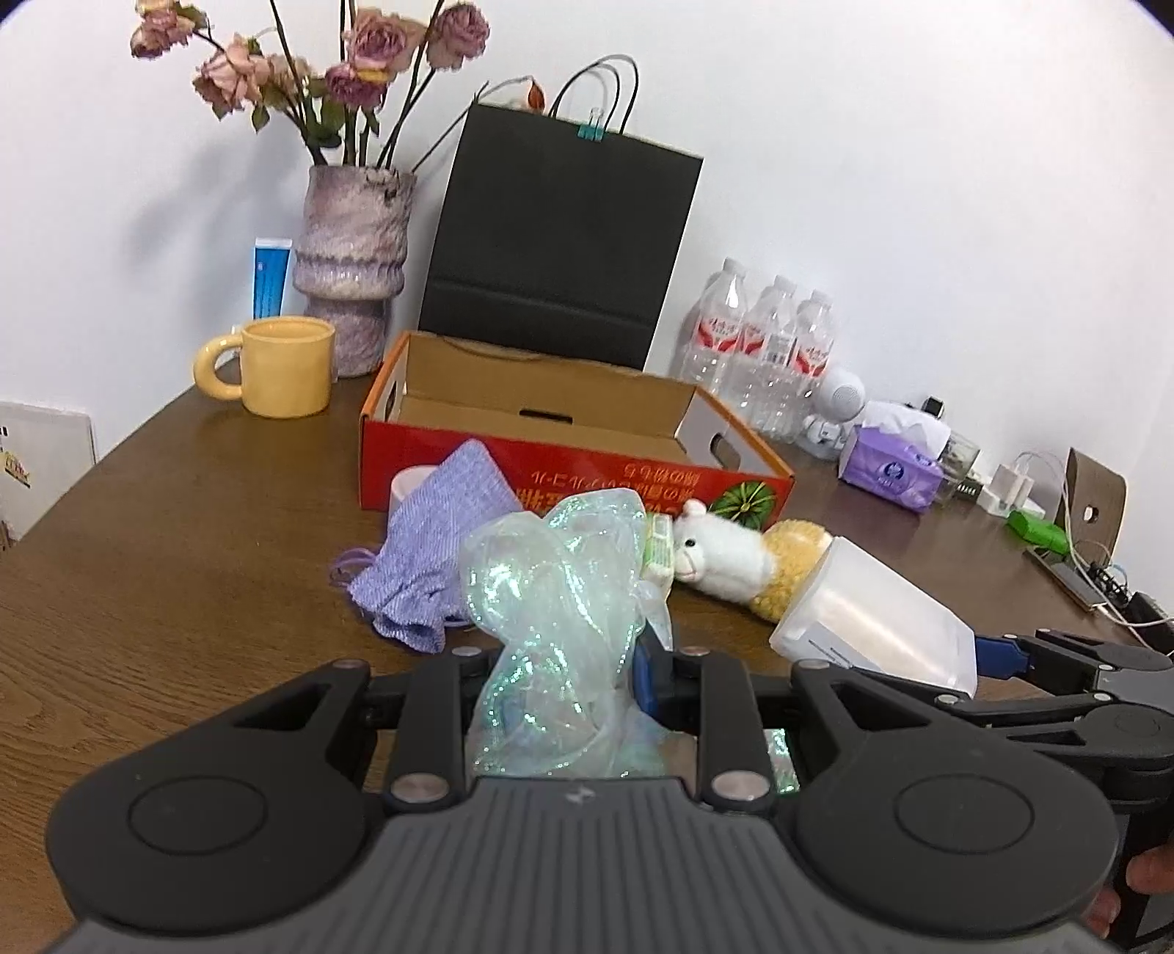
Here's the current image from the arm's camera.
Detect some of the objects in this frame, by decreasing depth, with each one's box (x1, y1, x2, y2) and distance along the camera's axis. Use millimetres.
plastic water bottle: [751, 291, 836, 443], 747 mm
plastic water bottle: [748, 313, 801, 436], 720 mm
plastic water bottle: [721, 275, 796, 423], 686 mm
plastic water bottle: [675, 258, 747, 395], 664 mm
purple tissue box: [839, 426, 944, 513], 645 mm
red cardboard box: [360, 332, 794, 529], 581 mm
black paper bag: [420, 105, 701, 368], 527 mm
blue tube: [253, 239, 293, 319], 512 mm
ceramic vase: [293, 166, 415, 377], 497 mm
yellow mug: [193, 317, 335, 419], 435 mm
plush toy: [674, 500, 832, 622], 354 mm
purple cloth: [348, 440, 522, 654], 267 mm

